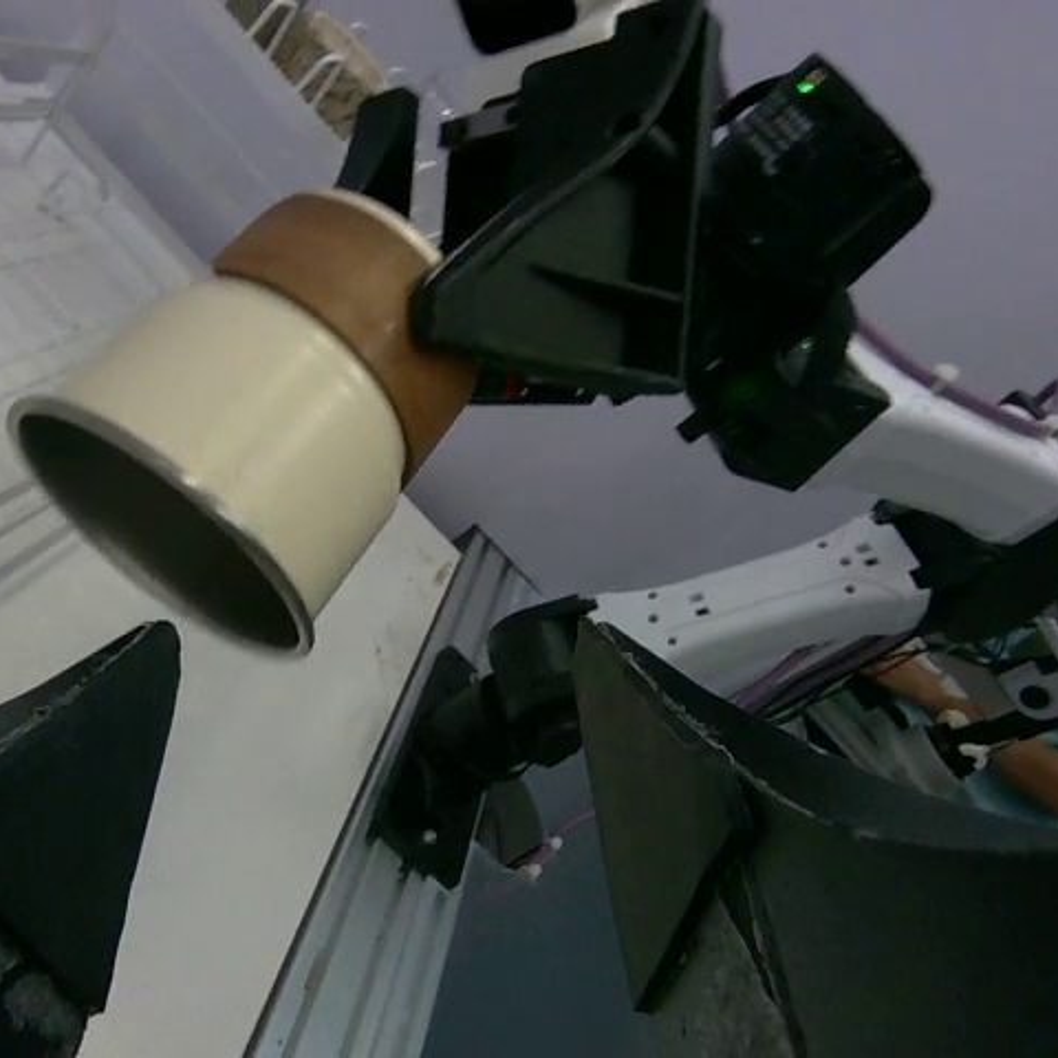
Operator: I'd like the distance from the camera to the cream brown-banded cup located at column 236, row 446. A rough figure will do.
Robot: Around 0.15 meters
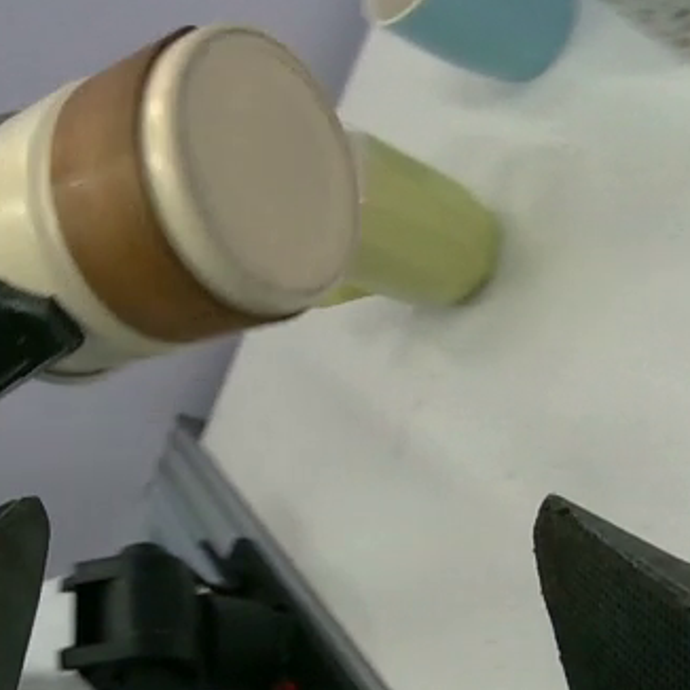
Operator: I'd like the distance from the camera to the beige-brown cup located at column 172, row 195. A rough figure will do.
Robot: Around 0.17 meters
